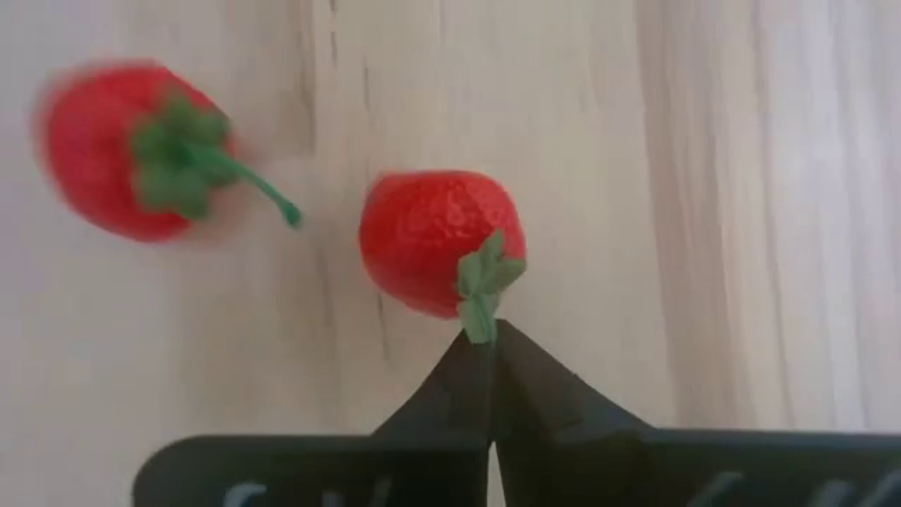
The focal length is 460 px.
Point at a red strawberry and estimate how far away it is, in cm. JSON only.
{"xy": [442, 241], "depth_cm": 10.5}
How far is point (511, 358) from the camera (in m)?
0.082
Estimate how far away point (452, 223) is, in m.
0.105
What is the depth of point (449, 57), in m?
0.141
